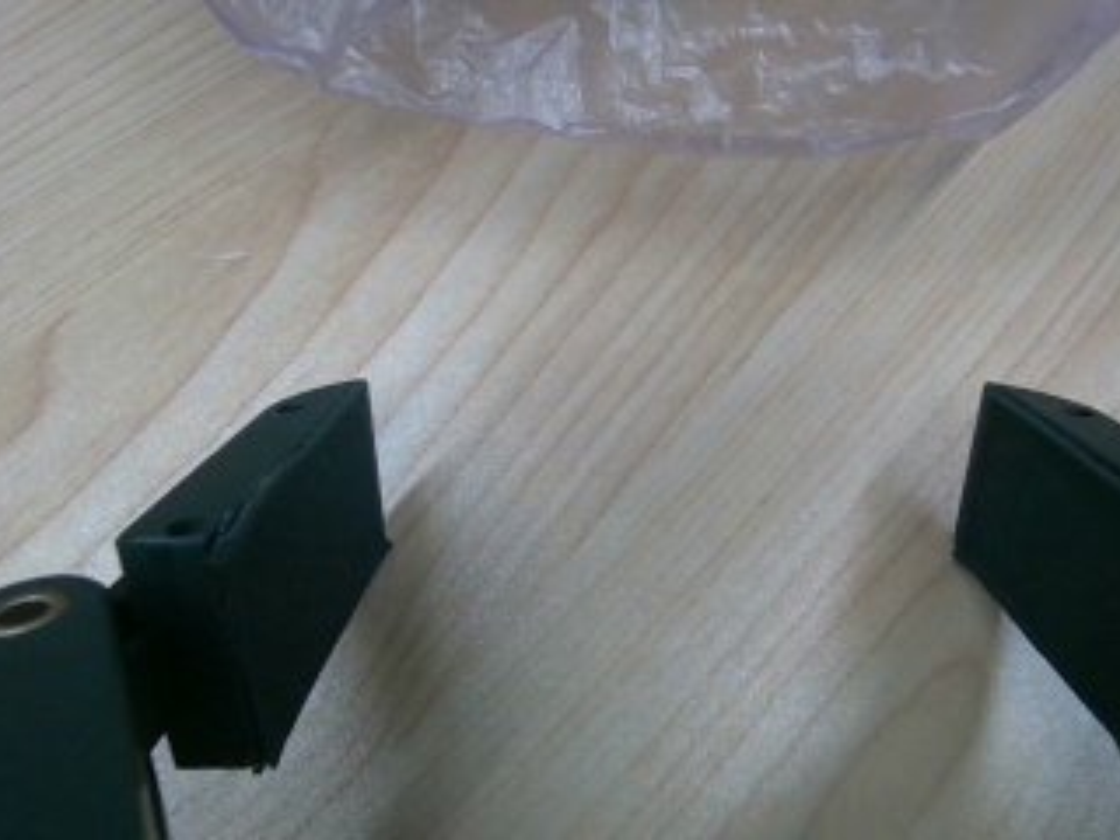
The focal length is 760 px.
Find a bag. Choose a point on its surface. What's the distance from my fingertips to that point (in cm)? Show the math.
Where the fingertips would meet: at (673, 470), depth ≈ 11.4 cm
Bag: at (673, 68), depth ≈ 14.4 cm
Forward = object depth - fingertip depth = 14.4 - 11.4 = 3.0 cm
Right of the fingertips ≈ 0.3 cm
Down from the fingertips ≈ -7.5 cm
Straight-line distance = √(forward² + right² + down²) = √(3.0² + 0.3² + (-7.5)²) = 8.1 cm
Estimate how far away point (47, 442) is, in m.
0.11
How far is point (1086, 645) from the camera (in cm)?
7.3
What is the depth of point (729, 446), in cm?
11.2
